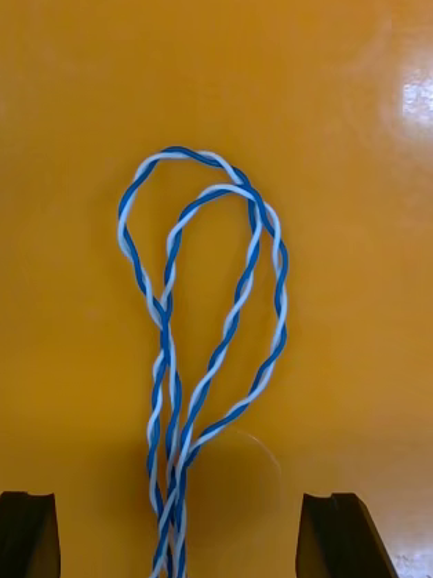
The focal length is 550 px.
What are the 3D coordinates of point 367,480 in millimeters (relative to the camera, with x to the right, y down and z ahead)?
(34, 43, 129)

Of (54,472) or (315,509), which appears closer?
(315,509)

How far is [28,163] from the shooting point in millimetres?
107

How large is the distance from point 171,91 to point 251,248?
0.036 metres

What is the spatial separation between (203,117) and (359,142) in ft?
0.104

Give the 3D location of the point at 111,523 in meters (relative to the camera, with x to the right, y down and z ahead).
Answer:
(-0.025, 0.054, 0.129)

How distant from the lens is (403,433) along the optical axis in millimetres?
127

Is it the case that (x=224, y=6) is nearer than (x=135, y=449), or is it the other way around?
(x=224, y=6)

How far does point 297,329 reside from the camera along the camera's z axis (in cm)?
11.9

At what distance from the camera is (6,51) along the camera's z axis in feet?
0.332

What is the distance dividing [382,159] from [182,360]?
5.9cm

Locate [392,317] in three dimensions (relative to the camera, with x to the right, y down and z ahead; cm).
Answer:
(3.7, 0.6, 12.0)

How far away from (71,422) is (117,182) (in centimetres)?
5.4

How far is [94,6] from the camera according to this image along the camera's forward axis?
0.328ft

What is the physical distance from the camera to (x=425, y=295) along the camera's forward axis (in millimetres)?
119

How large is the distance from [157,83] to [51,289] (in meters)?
0.048

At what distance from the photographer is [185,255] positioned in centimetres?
11.3

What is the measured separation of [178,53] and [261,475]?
3.66 inches

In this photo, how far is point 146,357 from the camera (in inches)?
4.68

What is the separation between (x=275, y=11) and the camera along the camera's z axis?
0.335 feet
